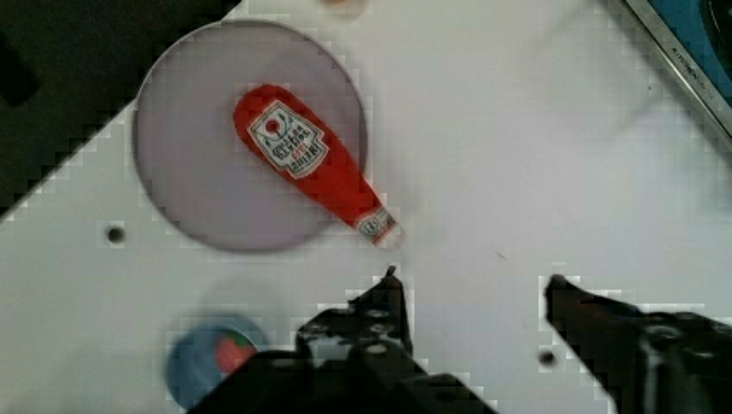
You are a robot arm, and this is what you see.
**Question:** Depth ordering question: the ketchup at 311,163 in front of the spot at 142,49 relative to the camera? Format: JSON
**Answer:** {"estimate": true}

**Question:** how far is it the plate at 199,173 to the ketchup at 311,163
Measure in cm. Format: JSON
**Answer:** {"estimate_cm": 12}

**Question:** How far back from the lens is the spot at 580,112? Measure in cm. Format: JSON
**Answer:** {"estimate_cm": 58}

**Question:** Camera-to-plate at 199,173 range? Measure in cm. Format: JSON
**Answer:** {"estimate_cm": 55}

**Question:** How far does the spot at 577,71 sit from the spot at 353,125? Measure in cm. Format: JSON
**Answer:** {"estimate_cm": 25}

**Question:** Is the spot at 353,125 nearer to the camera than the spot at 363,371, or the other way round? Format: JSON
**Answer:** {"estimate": "spot at 363,371"}

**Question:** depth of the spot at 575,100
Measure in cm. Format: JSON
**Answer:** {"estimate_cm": 58}

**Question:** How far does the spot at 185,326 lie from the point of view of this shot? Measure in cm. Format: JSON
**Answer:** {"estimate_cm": 56}

